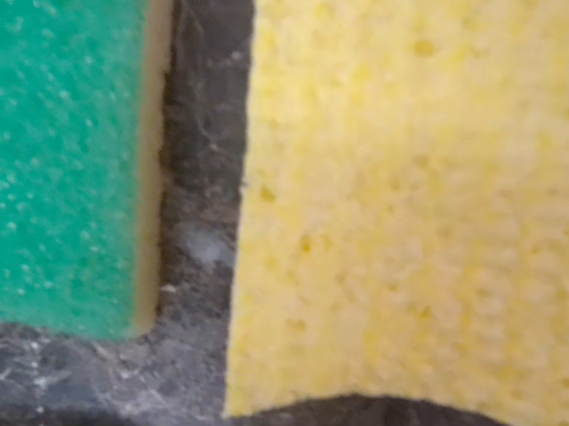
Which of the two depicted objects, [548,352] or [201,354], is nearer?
[548,352]

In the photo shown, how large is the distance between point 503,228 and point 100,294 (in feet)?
0.22

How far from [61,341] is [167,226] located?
0.112 feet

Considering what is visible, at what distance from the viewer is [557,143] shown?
3.29 inches

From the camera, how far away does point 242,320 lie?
0.09 metres

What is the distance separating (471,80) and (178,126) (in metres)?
0.06

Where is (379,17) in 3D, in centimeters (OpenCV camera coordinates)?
(1.3, -2.6, 8.6)

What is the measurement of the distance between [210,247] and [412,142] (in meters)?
0.05

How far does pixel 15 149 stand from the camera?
0.306ft

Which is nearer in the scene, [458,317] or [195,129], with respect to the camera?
[458,317]

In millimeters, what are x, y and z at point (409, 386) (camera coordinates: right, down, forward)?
(20, 26, 85)

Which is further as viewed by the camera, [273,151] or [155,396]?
[155,396]

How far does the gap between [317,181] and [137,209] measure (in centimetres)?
3.3

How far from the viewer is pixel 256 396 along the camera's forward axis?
0.09m

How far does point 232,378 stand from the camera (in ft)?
0.28

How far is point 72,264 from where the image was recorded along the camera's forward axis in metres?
0.09

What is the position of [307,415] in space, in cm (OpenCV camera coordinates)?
(0.5, 4.0, 10.9)

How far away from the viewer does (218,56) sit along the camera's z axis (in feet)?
0.36

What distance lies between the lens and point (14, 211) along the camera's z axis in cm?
9.3

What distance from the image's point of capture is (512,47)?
0.08 metres

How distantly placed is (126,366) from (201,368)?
0.054 ft
